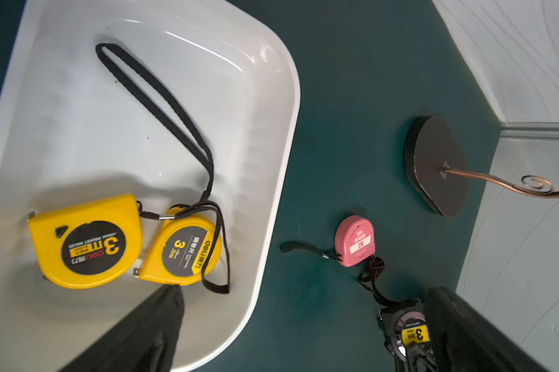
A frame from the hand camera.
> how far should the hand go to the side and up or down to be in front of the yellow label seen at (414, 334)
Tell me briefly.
133 mm right and 234 mm down, then it's aligned.
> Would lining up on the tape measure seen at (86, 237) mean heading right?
No
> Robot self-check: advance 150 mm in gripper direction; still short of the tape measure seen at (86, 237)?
No
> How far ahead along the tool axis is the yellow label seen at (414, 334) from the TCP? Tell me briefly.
124 mm or so.
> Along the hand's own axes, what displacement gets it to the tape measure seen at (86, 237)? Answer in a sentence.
The hand-frame displacement from the fingertips to the tape measure seen at (86, 237) is 147 mm left, 35 mm down and 68 mm forward.
